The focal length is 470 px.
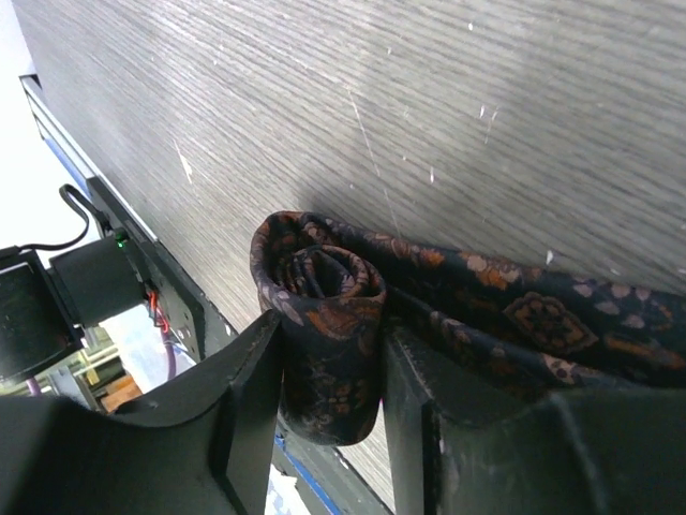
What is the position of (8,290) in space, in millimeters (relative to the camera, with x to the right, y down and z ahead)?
(-222, 22, 302)

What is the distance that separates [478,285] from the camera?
113mm

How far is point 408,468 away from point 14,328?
1.033ft

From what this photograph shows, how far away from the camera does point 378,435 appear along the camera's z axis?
0.646 feet

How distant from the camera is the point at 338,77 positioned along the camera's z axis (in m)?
0.13

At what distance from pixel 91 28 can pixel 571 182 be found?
0.953 feet

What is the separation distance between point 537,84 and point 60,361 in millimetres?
345

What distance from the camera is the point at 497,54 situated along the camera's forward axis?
0.09 metres

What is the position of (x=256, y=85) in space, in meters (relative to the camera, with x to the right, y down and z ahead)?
(-0.030, -0.060, 0.162)

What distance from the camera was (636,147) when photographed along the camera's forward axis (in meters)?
0.08

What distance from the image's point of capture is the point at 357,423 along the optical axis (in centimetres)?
13.2

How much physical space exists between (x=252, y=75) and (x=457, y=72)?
8.7cm

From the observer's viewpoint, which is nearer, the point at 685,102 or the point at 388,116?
the point at 685,102

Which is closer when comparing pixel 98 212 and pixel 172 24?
pixel 172 24

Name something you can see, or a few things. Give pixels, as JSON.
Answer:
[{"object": "tie", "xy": [576, 333]}]

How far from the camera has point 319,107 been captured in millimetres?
141

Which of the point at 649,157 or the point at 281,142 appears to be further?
the point at 281,142

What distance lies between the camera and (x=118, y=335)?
741 mm
